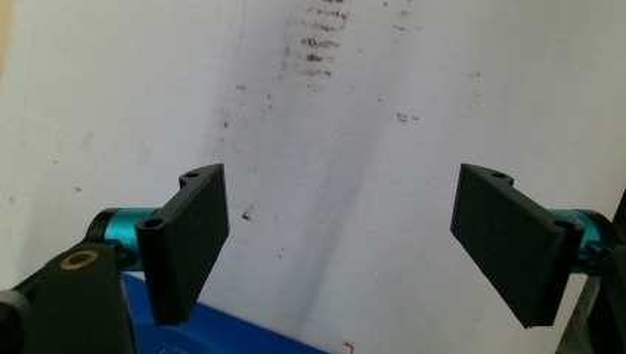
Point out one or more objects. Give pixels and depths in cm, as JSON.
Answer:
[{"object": "blue box", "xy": [222, 338], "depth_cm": 23.9}]

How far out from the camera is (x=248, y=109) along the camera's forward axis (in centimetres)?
25.5

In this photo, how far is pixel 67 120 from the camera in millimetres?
276

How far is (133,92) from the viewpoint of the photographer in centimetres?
26.7

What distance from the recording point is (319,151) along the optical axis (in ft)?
0.819

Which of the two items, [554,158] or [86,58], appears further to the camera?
[86,58]

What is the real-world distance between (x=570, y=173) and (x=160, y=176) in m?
0.318

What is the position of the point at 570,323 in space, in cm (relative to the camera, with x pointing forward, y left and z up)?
(25.2, -20.6, -11.8)

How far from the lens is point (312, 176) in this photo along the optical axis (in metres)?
0.252

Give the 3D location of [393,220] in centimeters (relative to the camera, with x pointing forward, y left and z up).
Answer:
(24.7, -6.3, -3.4)

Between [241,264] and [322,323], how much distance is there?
0.271ft

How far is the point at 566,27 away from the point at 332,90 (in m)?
0.168

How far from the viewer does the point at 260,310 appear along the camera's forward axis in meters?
0.268

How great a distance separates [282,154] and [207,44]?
107mm

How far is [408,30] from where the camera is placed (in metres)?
0.234

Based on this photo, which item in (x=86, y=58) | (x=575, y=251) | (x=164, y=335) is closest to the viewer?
(x=575, y=251)

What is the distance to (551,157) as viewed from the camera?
229mm

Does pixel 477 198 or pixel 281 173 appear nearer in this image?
pixel 477 198
